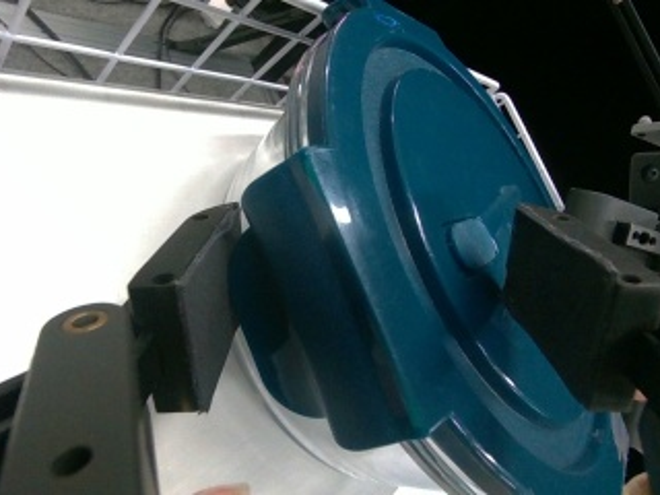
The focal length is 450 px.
- pixel (355, 277) z distance from camera: 8.5 centimetres
- farther of pixel (652, 267) and pixel (287, 273): pixel (652, 267)
- pixel (355, 277) to pixel (287, 273) straight line: 1.6 centimetres
- range to pixel (576, 355): 8.3 centimetres
- measured distance pixel (335, 246) to pixel (172, 287): 3.0 centimetres
- pixel (648, 161) depth: 23.9 centimetres
